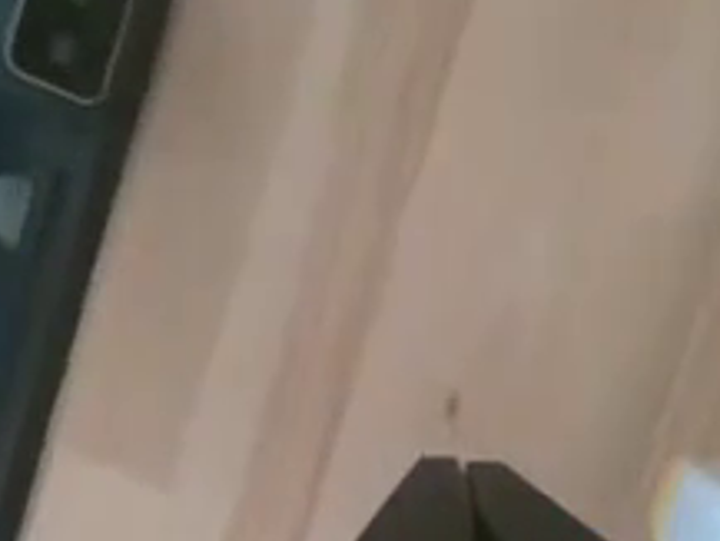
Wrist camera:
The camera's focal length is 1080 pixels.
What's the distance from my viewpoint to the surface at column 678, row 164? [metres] 0.284 m
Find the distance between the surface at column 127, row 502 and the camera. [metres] 0.331 m
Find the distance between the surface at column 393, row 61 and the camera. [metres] 0.316 m
